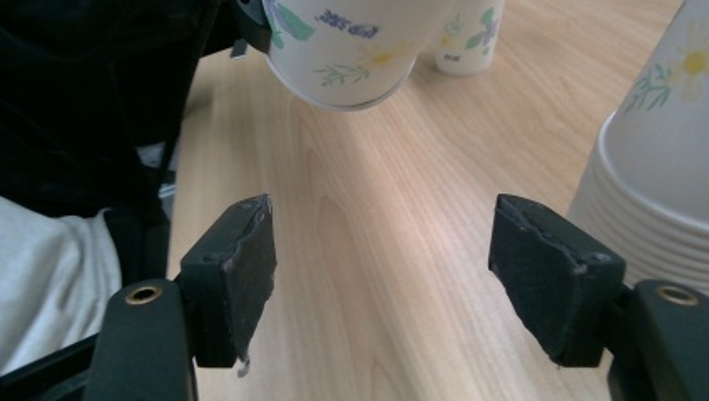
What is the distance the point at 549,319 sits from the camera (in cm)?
7.1

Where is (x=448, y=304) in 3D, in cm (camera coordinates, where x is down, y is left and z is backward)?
(6.0, -5.4, -20.7)

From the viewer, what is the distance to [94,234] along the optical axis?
1.021ft

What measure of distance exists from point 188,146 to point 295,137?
0.379ft

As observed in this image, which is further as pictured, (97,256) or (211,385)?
(97,256)

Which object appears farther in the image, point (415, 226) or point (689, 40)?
point (415, 226)

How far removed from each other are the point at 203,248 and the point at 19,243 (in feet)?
0.917

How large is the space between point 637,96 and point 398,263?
0.494 ft

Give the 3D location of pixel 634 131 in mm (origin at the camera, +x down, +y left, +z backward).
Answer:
(-22, -90, -116)

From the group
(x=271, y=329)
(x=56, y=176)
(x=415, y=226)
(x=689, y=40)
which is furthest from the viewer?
(x=56, y=176)

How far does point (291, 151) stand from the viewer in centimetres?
32.4

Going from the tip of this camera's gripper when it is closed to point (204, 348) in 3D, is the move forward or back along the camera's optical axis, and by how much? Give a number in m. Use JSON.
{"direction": "back", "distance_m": 0.045}

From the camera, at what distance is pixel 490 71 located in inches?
13.34

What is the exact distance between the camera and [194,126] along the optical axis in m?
0.384

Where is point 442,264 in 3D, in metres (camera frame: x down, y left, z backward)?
(0.040, -0.055, -0.224)

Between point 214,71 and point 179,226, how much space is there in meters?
0.247

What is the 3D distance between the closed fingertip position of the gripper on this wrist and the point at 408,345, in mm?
114

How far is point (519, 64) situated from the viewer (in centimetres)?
33.6

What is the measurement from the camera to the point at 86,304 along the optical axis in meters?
0.242

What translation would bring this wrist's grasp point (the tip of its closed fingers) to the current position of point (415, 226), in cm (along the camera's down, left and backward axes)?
(1.1, -3.3, -13.4)

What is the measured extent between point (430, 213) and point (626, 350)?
19.0cm

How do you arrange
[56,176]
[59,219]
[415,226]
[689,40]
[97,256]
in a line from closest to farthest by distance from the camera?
[689,40], [415,226], [97,256], [59,219], [56,176]

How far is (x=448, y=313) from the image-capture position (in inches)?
8.02

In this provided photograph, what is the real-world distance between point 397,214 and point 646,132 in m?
0.159

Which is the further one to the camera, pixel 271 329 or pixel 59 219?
pixel 59 219

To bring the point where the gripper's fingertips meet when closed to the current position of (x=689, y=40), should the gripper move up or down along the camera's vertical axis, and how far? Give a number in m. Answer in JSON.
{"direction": "up", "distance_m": 0.048}

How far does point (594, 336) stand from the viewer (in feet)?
0.217
